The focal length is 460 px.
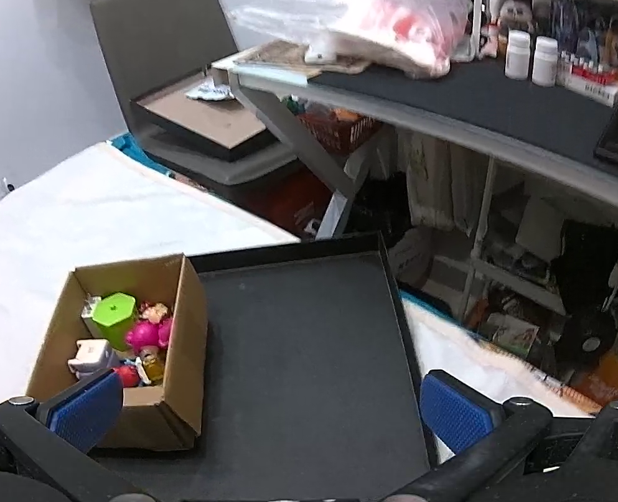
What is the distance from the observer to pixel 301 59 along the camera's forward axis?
0.590m

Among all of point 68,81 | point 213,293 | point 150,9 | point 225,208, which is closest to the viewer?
point 213,293

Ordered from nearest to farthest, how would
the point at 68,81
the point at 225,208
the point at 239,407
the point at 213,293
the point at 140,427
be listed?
the point at 140,427, the point at 239,407, the point at 213,293, the point at 225,208, the point at 68,81

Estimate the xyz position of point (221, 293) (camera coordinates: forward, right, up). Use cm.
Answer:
(57.3, -10.9, -5.3)

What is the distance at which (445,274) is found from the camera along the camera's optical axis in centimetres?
108.7

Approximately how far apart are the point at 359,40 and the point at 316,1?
0.072 meters

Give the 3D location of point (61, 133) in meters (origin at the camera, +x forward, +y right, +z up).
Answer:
(1.660, -0.999, 0.489)

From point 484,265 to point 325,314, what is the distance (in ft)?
1.417

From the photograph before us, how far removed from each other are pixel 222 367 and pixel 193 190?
1.203 feet

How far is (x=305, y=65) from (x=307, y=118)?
0.233m

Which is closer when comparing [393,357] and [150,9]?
[393,357]

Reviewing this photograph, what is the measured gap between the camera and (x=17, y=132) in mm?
1514

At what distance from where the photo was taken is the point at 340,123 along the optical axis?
0.805 meters

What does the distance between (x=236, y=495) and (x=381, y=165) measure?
2.713 ft

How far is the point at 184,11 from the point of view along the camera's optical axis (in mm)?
1071

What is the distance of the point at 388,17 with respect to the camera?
0.514 m

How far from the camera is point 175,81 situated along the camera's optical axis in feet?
3.455

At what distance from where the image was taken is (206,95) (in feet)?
3.308

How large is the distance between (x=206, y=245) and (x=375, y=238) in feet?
0.774

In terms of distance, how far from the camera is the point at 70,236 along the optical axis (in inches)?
27.63

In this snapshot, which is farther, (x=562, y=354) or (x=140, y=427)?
(x=562, y=354)

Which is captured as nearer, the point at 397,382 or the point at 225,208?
the point at 397,382

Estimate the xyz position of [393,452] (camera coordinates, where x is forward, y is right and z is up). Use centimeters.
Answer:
(40.0, 8.2, -18.7)
